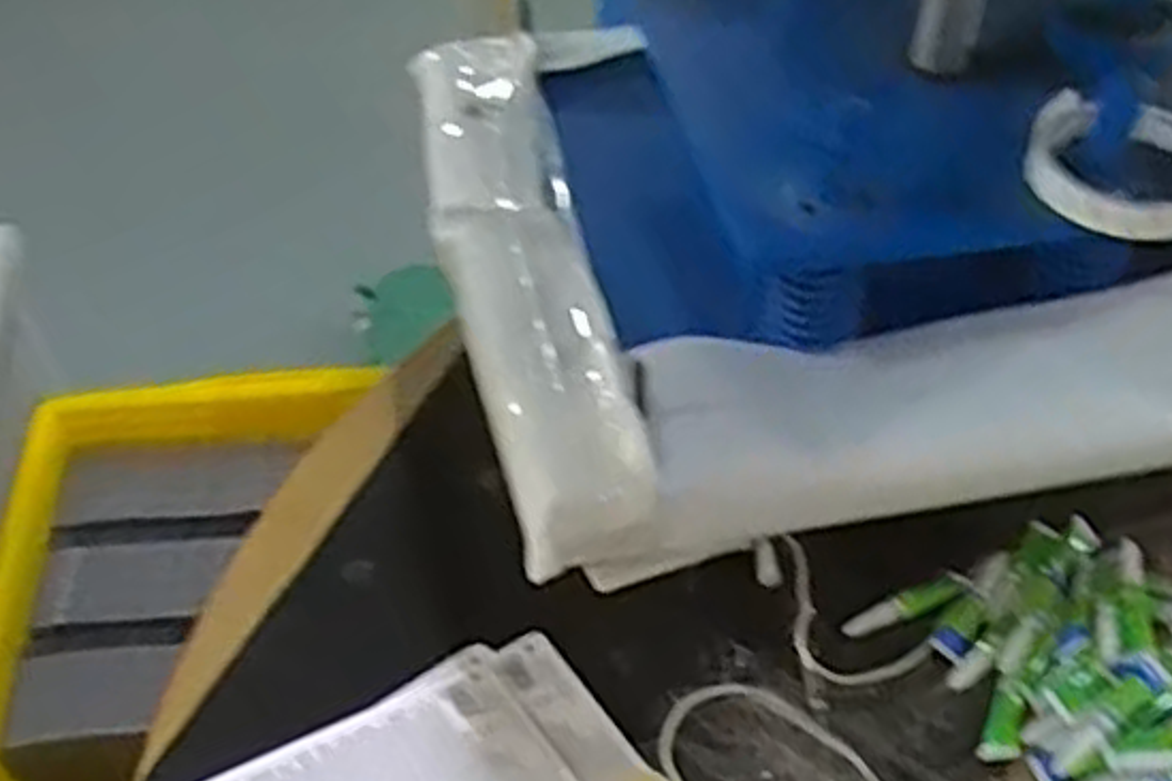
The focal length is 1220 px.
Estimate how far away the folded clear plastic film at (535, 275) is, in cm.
64.5
